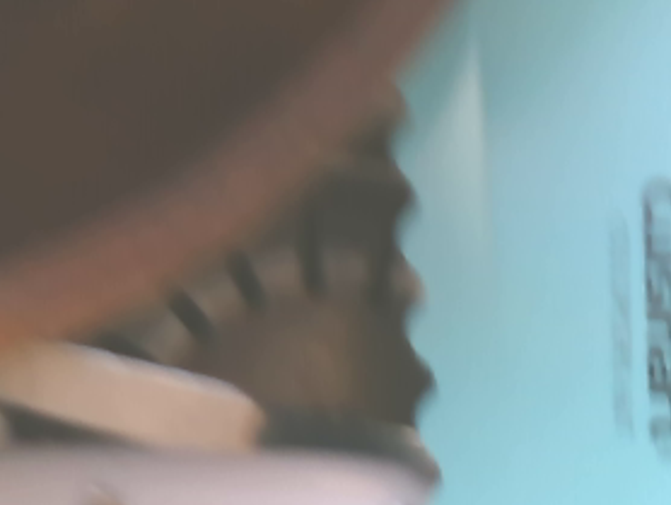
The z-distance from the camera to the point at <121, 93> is 150 millimeters.
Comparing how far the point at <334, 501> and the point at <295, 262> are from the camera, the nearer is the point at <334, 501>.
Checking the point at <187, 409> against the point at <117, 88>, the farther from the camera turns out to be the point at <187, 409>.
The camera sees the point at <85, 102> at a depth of 153 millimeters.
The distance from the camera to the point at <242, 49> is 141 millimeters.
